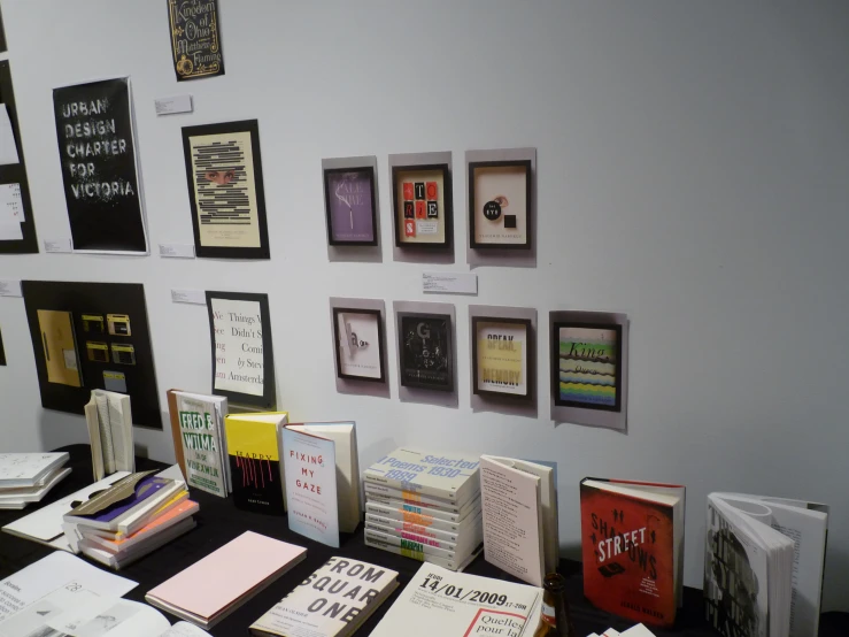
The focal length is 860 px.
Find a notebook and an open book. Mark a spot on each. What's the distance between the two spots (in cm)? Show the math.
Notebook: at (225, 578), depth ≈ 129.4 cm
Open book: at (519, 517), depth ≈ 124.4 cm
Offset across the image ≈ 45.1 cm
Depth offset = 129.4 − 124.4 = 5.0 cm
Total distance = √(offset across the image² + depth offset²) = √(45.1² + 5.0²) = 45.4 cm
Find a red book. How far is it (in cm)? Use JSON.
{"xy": [633, 549], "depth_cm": 116.6}
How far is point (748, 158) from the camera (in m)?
1.16
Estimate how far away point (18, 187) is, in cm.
183.9
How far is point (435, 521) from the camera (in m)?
1.29
